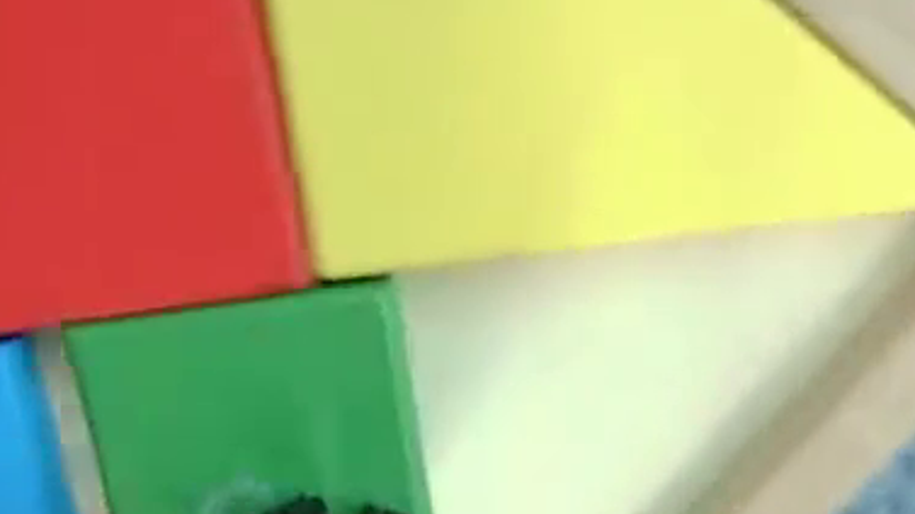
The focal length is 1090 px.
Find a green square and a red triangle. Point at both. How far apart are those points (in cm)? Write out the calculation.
Green square: pixel (229, 410), depth: about 11.5 cm
Red triangle: pixel (44, 144), depth: about 10.9 cm
Difference across the image: about 3.2 cm
Depth difference = 11.5 - 10.9 = 0.6 cm
Total distance = sqrt(difference across the image^2 + depth difference^2) = sqrt(3.2^2 + 0.6^2) = 3.3 cm
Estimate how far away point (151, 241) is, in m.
0.111
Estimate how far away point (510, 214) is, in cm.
11.0
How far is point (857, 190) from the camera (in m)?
0.109
